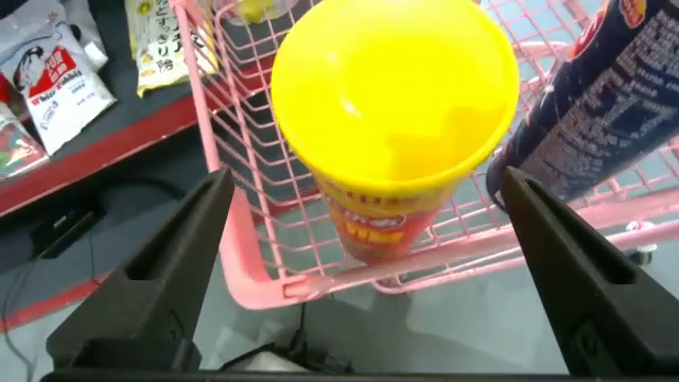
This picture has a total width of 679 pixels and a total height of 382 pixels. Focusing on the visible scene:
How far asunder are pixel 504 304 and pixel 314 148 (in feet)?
2.55

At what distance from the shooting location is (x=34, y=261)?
100.7 centimetres

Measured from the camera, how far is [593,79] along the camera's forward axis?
14.4 cm

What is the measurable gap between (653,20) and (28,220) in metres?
1.37

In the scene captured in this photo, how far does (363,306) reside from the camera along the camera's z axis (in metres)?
0.80

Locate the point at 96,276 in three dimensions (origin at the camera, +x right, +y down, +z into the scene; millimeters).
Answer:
(-666, 231, 957)

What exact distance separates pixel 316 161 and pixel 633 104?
0.13 metres

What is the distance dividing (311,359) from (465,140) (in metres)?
0.81

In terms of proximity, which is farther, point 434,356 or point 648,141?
point 434,356

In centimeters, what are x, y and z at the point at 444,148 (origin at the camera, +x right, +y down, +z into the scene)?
(2.6, -1.1, 8.7)

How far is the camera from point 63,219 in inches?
38.12

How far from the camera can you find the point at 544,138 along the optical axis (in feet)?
0.62

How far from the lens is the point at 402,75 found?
91 mm

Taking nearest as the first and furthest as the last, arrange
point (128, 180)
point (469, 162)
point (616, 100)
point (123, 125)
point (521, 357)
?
point (469, 162), point (616, 100), point (123, 125), point (521, 357), point (128, 180)

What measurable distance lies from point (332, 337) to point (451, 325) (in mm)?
264

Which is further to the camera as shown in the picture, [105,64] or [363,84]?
[105,64]

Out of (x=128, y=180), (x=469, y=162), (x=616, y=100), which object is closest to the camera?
(x=469, y=162)

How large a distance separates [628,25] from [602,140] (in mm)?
53

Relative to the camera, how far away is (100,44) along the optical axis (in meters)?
0.55

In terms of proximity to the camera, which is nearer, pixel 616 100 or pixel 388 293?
pixel 616 100

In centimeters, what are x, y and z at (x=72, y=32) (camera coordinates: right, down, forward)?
(-41.3, -25.0, 54.0)

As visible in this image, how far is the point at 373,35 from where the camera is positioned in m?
0.09

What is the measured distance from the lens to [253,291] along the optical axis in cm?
17.8
